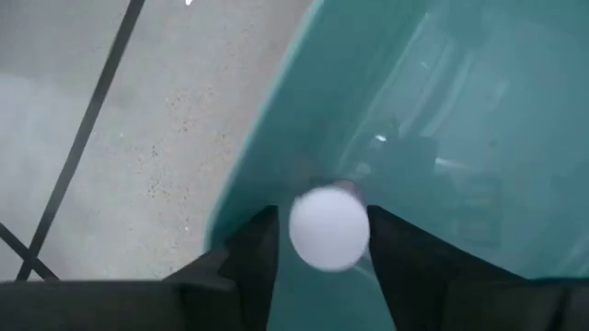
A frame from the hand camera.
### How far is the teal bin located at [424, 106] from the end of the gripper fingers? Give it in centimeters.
7.6 centimeters

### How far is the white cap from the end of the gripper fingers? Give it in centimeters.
1.2 centimeters

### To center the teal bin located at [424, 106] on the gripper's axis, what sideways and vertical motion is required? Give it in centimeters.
5.0 centimeters right, 3.5 centimeters up

